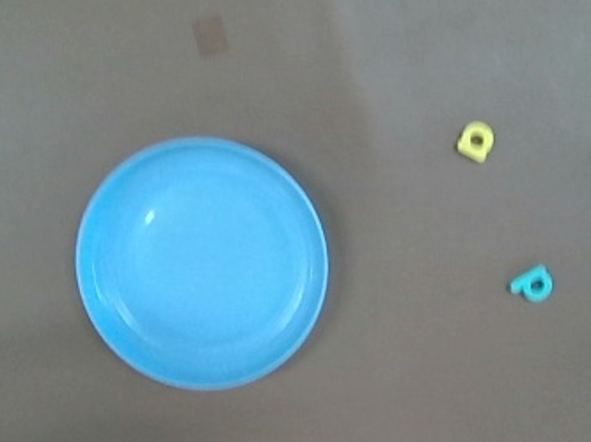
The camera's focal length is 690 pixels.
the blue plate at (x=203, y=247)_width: 196 millimetres
